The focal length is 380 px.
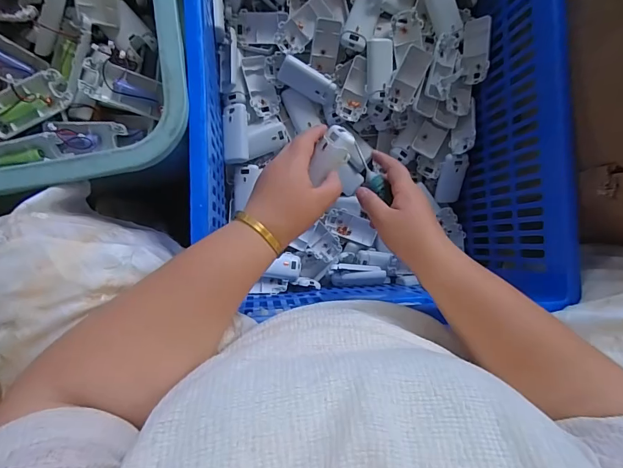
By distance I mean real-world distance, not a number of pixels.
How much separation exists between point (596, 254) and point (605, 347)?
15.2cm

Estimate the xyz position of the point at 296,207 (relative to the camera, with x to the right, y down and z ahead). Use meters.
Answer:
(-0.015, -0.027, 0.383)

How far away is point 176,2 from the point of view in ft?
1.314

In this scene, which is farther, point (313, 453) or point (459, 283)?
point (459, 283)

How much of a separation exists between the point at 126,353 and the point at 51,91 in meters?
0.318

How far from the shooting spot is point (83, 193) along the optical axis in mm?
432

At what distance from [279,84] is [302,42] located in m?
0.072

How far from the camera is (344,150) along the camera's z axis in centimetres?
41.2

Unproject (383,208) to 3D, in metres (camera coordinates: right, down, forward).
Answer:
(0.077, -0.027, 0.408)

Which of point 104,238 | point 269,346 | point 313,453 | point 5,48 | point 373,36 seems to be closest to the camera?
point 313,453

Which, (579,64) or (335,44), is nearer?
(579,64)

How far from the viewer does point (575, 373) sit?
0.315 m

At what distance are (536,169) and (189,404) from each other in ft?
1.631

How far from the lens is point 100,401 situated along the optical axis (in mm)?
274

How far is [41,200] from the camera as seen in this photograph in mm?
364

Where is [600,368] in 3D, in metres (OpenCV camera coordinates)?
(0.238, 0.110, 0.313)

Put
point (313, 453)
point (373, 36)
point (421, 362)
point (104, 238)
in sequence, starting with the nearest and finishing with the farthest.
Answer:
point (313, 453), point (421, 362), point (104, 238), point (373, 36)

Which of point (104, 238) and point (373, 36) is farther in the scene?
point (373, 36)

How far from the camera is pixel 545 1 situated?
0.468 m

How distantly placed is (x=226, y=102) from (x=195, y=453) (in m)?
0.526

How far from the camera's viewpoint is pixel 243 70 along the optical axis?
23.56 inches

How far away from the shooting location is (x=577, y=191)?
1.520ft

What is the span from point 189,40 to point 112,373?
333 millimetres
